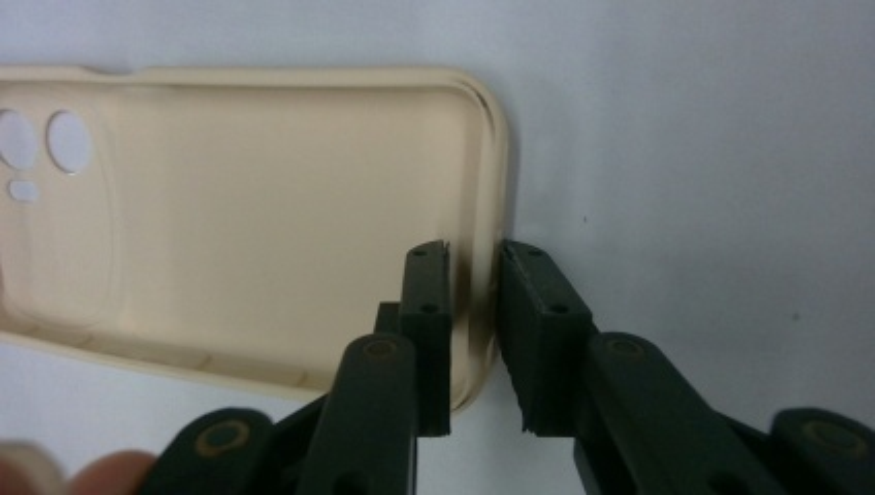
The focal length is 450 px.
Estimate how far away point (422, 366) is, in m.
0.072
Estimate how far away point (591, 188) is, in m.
0.102
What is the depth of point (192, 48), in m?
0.118
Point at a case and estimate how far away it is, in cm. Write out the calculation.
Position in the image: (225, 194)
Opposite edges: (253, 71), (253, 386)
Size in pixels = 386 - 71 = 315 px
Real size: about 8.9 cm
Depth = focal length * real size / size in pixels = 450 * 8.9 / 315 = 12.7 cm
